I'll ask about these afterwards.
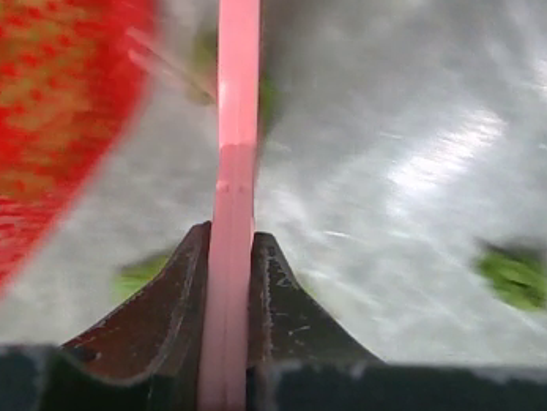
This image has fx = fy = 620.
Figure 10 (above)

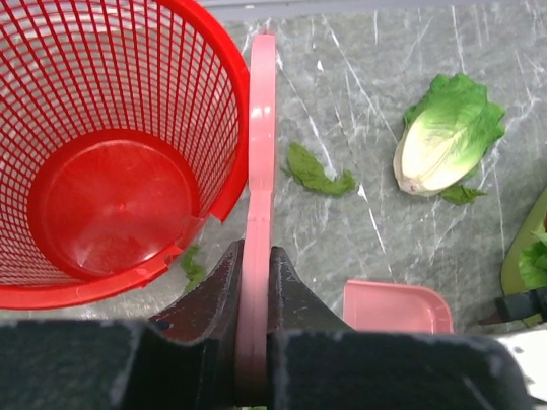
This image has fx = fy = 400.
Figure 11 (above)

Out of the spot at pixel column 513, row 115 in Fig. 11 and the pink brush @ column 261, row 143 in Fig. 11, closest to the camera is the pink brush @ column 261, row 143 in Fig. 11.
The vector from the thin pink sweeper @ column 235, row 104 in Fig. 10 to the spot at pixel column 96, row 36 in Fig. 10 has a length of 160 millimetres.
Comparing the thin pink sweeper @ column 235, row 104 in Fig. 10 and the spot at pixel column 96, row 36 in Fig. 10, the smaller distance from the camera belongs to the thin pink sweeper @ column 235, row 104 in Fig. 10.
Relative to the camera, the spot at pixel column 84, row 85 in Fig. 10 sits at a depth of 286 millimetres.
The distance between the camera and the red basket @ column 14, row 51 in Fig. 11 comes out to 342 millimetres.
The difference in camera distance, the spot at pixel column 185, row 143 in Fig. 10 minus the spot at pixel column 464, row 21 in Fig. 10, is 60 millimetres.
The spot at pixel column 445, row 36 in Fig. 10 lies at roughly 239 millimetres from the camera.
